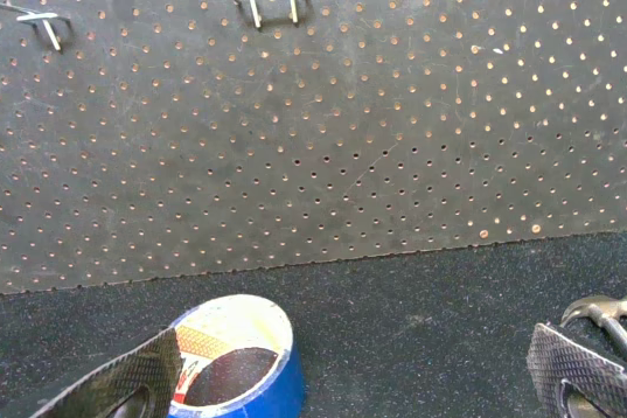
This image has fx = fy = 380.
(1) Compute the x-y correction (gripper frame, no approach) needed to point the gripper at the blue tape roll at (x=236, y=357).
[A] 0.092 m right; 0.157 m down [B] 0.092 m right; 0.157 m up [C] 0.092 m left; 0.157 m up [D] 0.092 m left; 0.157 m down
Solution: D
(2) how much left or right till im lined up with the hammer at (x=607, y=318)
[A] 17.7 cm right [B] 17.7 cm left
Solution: A
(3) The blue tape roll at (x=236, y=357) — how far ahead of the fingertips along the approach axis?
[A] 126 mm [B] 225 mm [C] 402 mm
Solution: A
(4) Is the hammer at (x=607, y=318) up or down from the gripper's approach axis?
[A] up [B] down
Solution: B
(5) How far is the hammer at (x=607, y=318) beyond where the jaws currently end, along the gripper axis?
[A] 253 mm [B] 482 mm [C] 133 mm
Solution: C
